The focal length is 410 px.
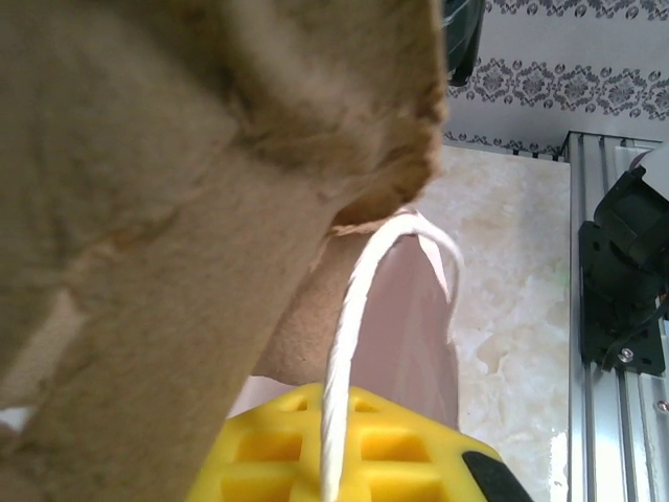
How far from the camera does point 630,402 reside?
1.241 feet

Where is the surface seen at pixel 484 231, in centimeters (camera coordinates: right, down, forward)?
(20.4, -3.0, 53.4)

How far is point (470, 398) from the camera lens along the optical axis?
39.4 centimetres

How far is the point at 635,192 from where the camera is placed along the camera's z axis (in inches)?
14.24

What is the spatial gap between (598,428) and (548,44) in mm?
509

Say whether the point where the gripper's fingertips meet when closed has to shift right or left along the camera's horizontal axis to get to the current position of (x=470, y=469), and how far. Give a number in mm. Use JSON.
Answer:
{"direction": "right", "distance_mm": 20}

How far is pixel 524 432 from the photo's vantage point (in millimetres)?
370

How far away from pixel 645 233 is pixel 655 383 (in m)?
0.150

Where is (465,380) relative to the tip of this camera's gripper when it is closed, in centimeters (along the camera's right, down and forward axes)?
(13.6, 9.0, 31.3)

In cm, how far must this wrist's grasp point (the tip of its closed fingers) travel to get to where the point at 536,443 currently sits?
35.3

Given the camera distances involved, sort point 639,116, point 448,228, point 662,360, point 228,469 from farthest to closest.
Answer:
point 639,116 → point 448,228 → point 662,360 → point 228,469

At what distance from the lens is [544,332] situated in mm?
433

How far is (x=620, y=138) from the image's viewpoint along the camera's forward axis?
2.089ft

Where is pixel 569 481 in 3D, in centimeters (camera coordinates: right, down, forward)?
(20.3, 19.0, 34.1)

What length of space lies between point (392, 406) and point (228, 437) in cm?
3.1

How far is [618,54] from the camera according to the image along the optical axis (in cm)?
56.0

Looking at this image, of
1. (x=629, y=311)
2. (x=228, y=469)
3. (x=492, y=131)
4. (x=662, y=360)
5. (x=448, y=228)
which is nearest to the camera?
(x=228, y=469)

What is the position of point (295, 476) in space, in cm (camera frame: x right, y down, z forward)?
(-0.5, 3.2, 5.9)

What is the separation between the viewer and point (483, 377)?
0.407 m

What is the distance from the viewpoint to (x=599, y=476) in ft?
1.119

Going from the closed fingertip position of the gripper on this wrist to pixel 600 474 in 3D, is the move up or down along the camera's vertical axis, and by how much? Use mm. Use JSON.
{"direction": "down", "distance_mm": 151}

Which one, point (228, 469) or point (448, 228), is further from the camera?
point (448, 228)

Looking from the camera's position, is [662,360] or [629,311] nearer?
[662,360]

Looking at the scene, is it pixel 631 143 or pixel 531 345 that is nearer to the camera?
pixel 531 345

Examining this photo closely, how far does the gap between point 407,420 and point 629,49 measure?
0.692 meters

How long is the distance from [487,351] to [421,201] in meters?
0.238

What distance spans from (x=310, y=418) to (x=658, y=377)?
46.0 centimetres
